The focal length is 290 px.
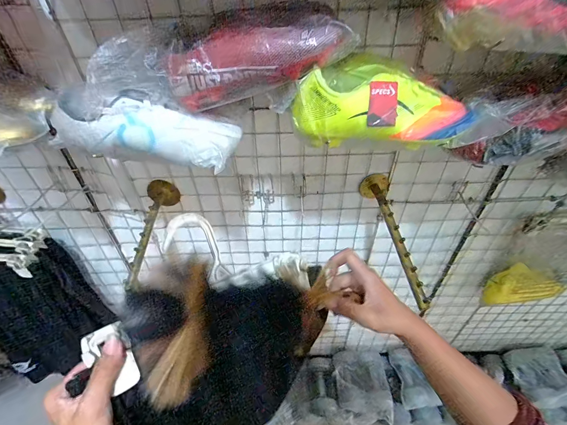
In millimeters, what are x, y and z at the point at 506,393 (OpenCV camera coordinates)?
(263, 214, 342)

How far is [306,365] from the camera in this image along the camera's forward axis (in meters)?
1.167

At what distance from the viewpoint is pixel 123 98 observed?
1.256 ft

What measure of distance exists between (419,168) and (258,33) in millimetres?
463

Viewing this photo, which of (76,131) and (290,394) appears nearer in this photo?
(76,131)

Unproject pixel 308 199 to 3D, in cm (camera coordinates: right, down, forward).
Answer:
(6.2, -3.1, 71.2)

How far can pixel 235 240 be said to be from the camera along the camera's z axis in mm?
795

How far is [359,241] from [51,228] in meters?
0.821

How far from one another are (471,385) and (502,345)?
117.9cm

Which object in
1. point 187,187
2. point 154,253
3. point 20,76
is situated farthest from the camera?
point 154,253

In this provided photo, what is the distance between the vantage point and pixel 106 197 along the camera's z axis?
0.685 metres

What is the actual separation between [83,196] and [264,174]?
429 millimetres

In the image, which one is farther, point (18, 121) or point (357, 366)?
point (357, 366)

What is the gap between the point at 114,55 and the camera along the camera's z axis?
0.356 metres

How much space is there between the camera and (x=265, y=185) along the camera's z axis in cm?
68.1

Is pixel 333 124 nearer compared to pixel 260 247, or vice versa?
pixel 333 124

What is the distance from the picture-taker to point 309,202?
71.7 cm

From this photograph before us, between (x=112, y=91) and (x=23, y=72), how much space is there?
0.272m

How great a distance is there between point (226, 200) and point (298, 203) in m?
0.178

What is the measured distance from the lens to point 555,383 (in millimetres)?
1124

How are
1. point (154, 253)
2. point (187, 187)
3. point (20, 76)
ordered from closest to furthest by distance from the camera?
point (20, 76) → point (187, 187) → point (154, 253)

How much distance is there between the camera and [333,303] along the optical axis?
341 mm

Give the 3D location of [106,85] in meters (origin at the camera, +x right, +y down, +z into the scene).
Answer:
(-0.224, -0.161, 0.367)
